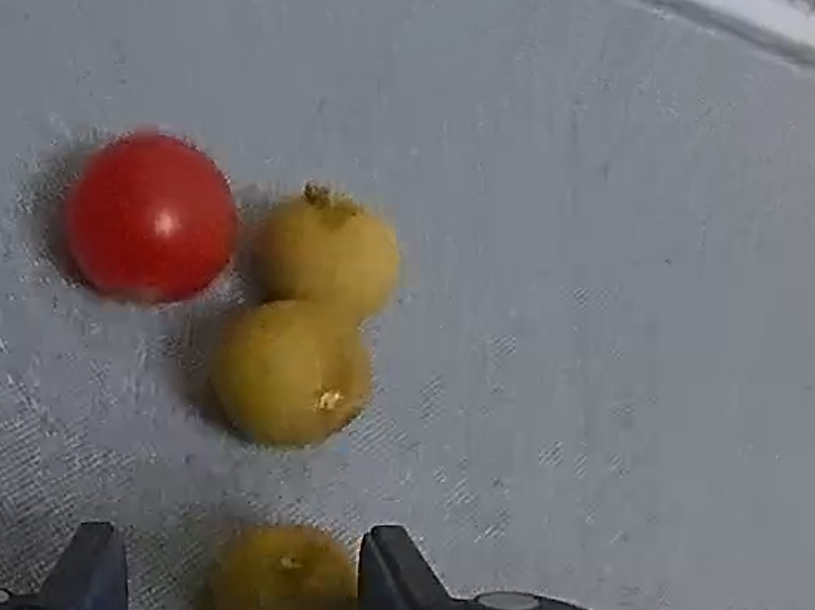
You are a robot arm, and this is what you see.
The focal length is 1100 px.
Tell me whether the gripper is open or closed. The gripper is open.
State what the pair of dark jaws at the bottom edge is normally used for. They are normally used for grasping and holding objects.
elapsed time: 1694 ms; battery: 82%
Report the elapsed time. 1694 ms
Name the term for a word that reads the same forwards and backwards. A palindrome
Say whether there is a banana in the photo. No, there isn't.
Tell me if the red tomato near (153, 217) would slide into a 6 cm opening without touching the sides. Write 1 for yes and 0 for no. 1
